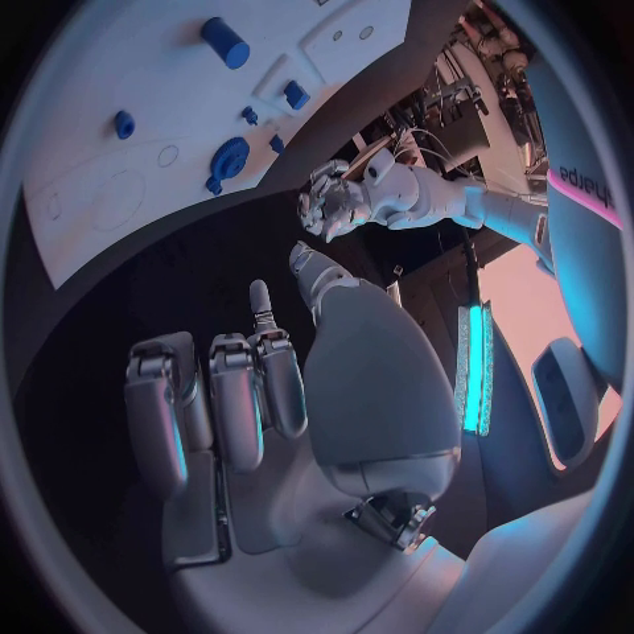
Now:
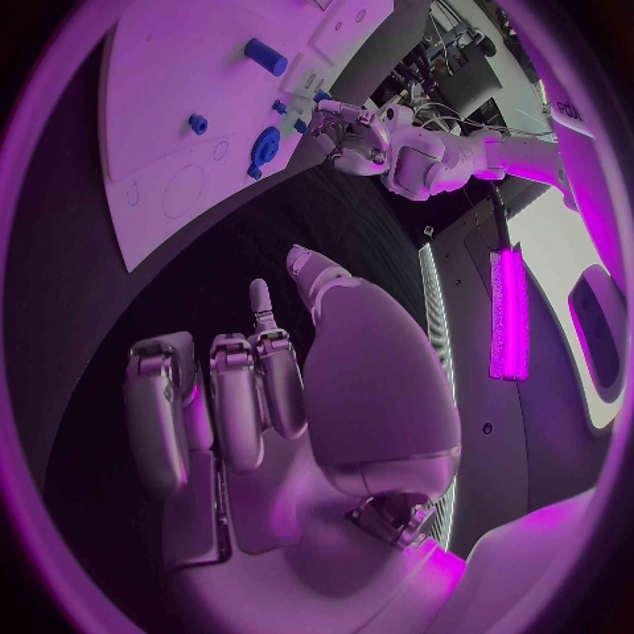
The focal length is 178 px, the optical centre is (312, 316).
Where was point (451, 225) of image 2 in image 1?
[419, 267]
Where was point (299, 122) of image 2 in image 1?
[275, 139]
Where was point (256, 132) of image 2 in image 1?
[219, 141]
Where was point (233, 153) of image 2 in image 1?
[185, 161]
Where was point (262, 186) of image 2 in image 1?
[223, 203]
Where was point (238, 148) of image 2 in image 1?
[192, 156]
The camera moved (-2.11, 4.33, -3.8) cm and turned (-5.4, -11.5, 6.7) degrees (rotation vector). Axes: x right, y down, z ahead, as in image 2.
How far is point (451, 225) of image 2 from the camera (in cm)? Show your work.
In image 1: (419, 267)
Lens distortion: too large to triangulate
Depth by eye ≈ 211.5 cm
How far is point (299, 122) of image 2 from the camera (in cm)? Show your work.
In image 1: (275, 139)
Lens distortion: too large to triangulate
Depth by eye ≈ 26.8 cm
